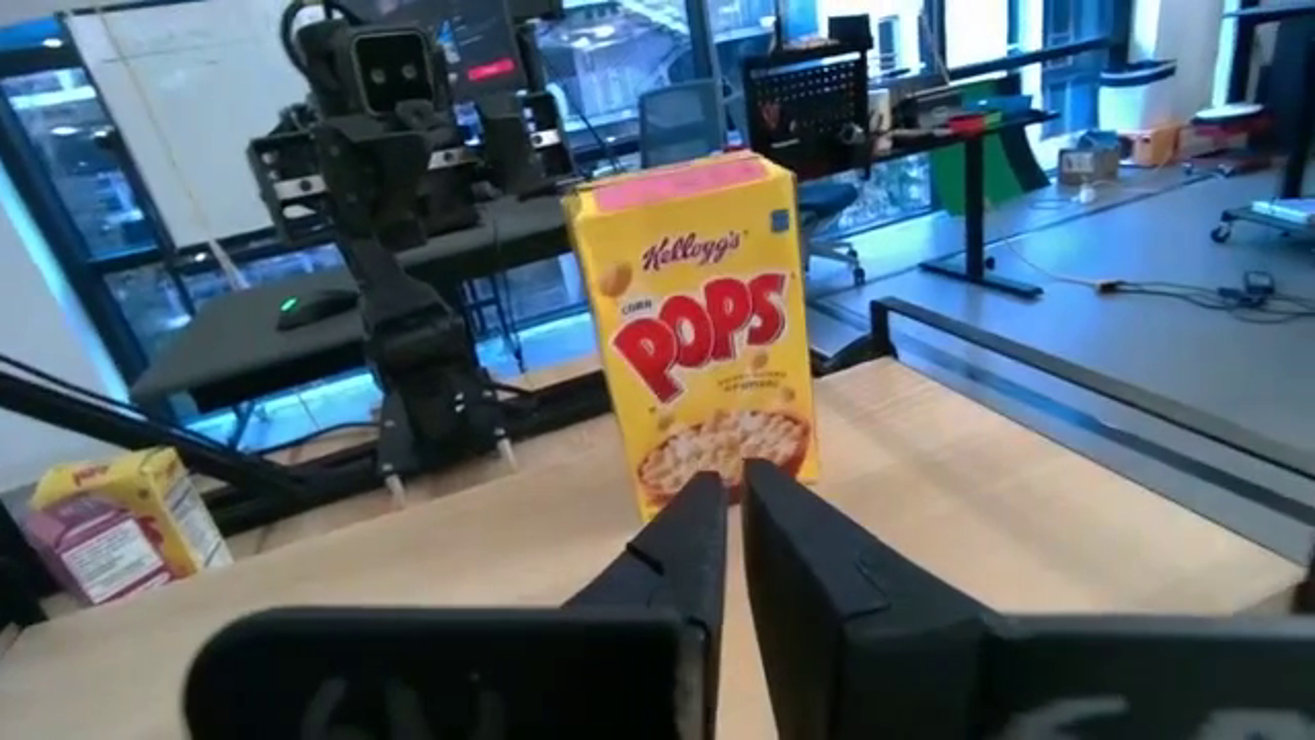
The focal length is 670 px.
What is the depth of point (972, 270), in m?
3.329
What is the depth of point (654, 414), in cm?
23.5
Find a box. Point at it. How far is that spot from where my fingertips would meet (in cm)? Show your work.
Where the fingertips would meet: pixel (733, 486), depth ≈ 10.9 cm
Box: pixel (687, 227), depth ≈ 21.5 cm
Ahead = object depth - fingertip depth = 21.5 - 10.9 = 10.6 cm
Right of the fingertips ≈ -0.4 cm
Down from the fingertips ≈ -6.5 cm
Total distance = √(ahead² + right² + down²) = √(10.6² + (-0.4)² + (-6.5)²) = 12.4 cm
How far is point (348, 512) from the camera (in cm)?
59.4
